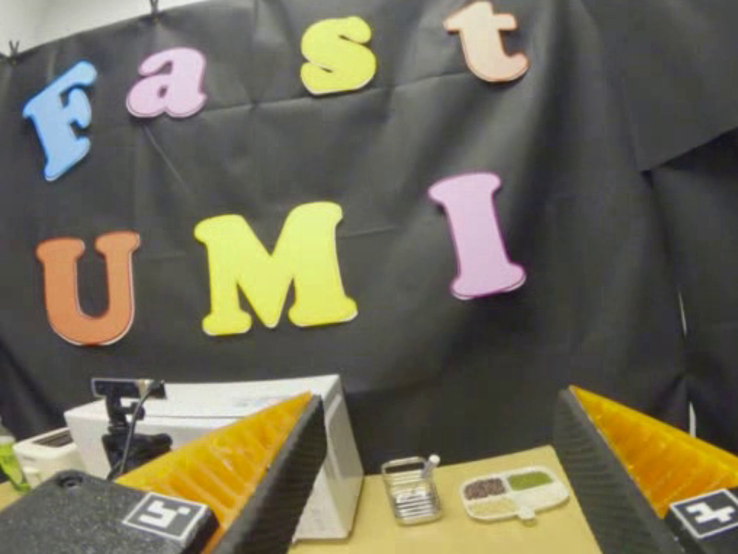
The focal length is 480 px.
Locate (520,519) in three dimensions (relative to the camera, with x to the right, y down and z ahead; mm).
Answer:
(206, 419, 576)

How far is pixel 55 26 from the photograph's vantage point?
151.9cm

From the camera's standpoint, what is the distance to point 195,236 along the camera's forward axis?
1063 mm

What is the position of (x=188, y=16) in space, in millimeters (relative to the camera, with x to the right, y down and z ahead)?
(-580, -853, 1115)

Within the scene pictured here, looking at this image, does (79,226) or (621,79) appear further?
(79,226)

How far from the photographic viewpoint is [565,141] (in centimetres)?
99.0

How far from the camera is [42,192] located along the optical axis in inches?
40.97

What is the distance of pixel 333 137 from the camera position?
107.1 cm

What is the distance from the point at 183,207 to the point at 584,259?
0.956 metres

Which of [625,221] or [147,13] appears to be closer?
[625,221]

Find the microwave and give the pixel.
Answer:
(339, 452)

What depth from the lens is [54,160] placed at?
1.044m

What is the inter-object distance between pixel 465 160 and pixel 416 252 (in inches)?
10.60

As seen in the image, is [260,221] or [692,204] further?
[260,221]

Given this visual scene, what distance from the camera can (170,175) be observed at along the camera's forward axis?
1.076m

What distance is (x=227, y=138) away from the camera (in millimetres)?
1082

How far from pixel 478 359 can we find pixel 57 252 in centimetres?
109.1

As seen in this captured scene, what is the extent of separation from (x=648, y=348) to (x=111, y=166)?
1424mm
